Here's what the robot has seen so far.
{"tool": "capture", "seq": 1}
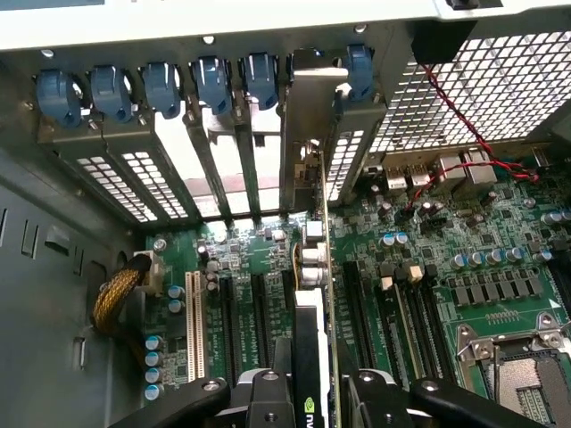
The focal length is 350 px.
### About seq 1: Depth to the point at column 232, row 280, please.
around 9.0 in

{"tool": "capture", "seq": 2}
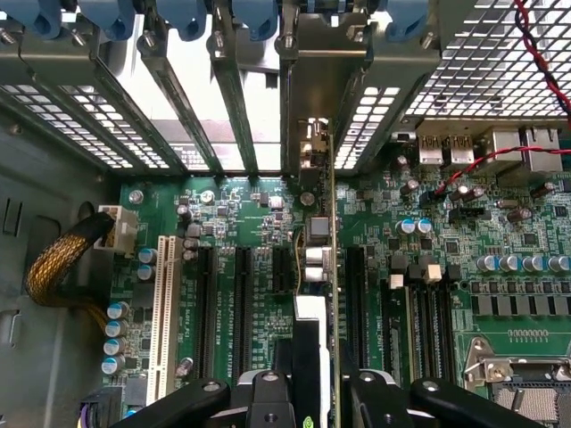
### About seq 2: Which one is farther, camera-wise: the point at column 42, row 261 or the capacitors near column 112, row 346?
the capacitors near column 112, row 346

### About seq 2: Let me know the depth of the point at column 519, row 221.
around 8.0 in

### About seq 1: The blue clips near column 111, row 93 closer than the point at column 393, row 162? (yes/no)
yes

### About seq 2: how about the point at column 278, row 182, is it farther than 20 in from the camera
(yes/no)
no

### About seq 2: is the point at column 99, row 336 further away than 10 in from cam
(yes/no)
no

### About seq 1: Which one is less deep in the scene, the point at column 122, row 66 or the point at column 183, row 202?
the point at column 122, row 66

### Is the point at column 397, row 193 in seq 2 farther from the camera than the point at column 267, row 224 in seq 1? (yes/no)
no

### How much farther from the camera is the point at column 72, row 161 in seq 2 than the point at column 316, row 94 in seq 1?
1.1 in

